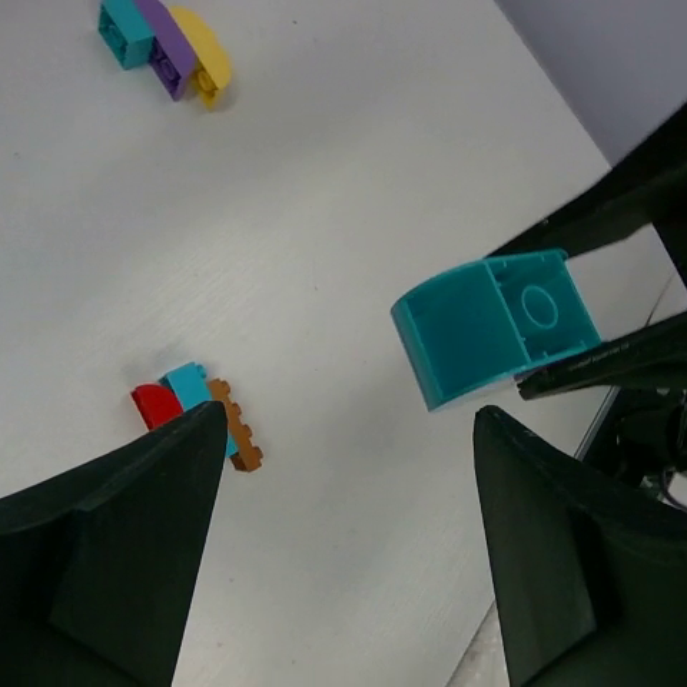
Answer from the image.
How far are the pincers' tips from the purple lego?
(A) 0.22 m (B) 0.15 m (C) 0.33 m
C
